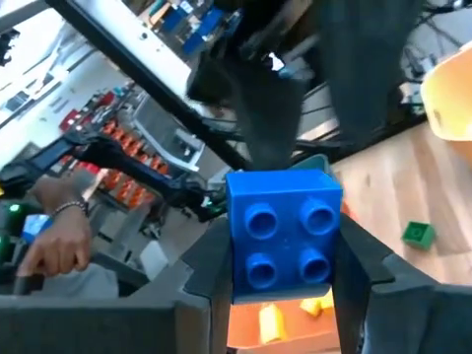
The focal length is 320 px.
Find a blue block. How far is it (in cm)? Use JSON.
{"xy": [285, 201], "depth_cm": 8.7}
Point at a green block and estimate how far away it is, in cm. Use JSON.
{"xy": [419, 236], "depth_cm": 44.7}
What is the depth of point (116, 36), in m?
0.671
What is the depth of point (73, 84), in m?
4.883
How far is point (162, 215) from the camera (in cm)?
389.4
